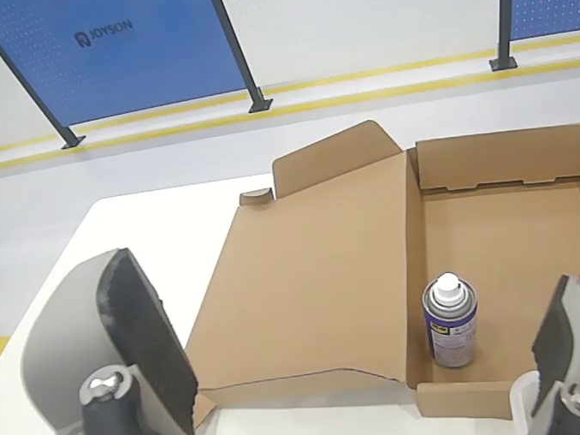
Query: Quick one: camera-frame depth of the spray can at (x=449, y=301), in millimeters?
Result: I'd say 321 millimeters.
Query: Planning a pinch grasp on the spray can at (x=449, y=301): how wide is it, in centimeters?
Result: Around 3.9 centimeters across.
